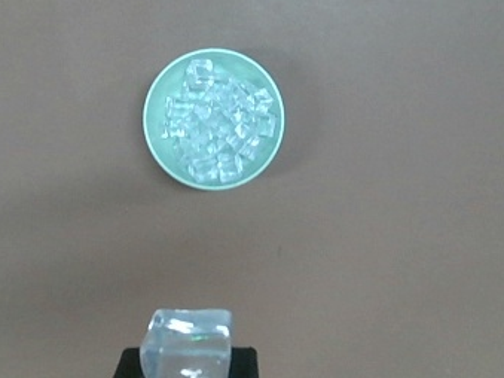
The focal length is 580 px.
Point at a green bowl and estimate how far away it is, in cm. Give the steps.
Location: (241, 66)
Edges: (143, 119), (283, 119)
Apparent size = 283 - 143 = 140 px
Actual size ≈ 13.4 cm
Depth = focal length · actual size / apparent size = 580 · 13.4 / 140 = 55.5 cm
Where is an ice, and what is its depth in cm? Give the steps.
Location: (188, 346)
Edges: (141, 368), (228, 368)
Apparent size = 228 - 141 = 87 px
Actual size ≈ 2.2 cm
Depth = focal length · actual size / apparent size = 580 · 2.2 / 87 = 14.7 cm
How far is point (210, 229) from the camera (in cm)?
61.6
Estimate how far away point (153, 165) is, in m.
0.60
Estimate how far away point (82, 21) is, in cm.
58.1
